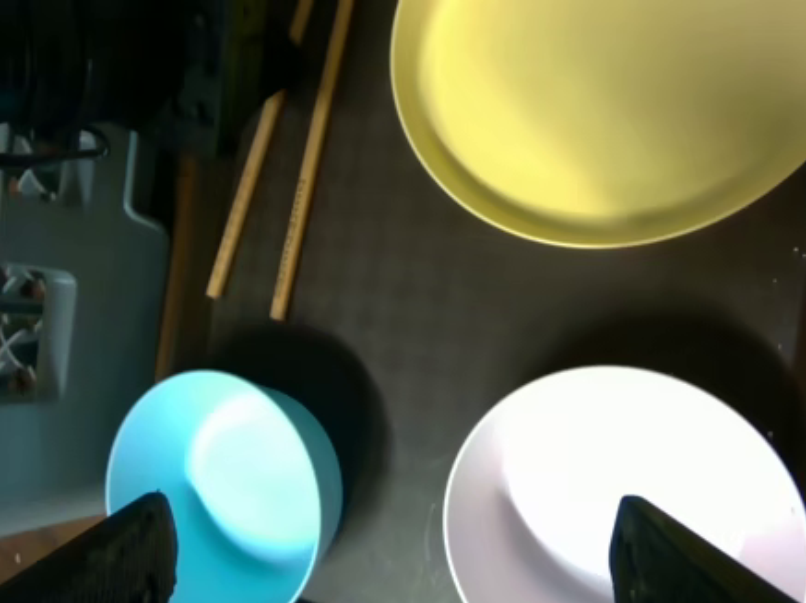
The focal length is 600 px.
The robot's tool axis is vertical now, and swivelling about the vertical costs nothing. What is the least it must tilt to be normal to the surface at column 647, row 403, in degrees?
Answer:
59
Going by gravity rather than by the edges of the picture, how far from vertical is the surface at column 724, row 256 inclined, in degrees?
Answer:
90
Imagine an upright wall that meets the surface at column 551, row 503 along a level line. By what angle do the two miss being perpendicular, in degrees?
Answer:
2
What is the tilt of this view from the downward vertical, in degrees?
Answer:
21
